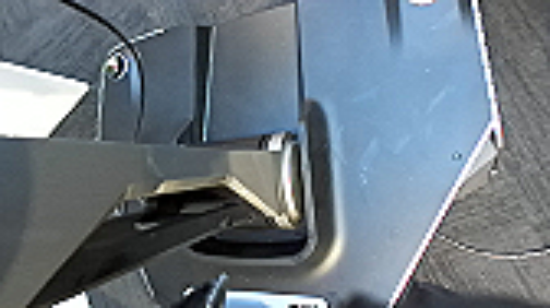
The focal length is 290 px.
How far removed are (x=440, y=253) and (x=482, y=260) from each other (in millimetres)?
74

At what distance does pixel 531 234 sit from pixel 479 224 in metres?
0.084

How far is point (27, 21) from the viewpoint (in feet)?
3.848

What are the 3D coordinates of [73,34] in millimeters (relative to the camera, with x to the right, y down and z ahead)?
(-740, -467, 1088)

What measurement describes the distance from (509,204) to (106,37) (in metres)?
1.267

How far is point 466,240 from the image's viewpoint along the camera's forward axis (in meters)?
0.578

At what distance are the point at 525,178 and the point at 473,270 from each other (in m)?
0.206

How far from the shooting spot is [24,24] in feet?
3.871

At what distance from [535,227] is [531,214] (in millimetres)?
25

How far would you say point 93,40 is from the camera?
105.4 cm

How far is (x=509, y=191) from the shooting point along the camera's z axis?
552 mm

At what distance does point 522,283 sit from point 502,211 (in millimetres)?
141

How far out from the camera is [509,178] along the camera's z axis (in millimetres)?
552

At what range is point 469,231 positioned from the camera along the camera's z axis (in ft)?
1.897

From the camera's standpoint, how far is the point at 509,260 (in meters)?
0.554

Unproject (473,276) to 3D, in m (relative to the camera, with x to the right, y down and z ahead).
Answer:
(0.417, 0.244, 0.575)

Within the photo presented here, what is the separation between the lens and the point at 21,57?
1189 mm

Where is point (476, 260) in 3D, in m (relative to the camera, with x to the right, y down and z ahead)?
(0.421, 0.209, 0.572)
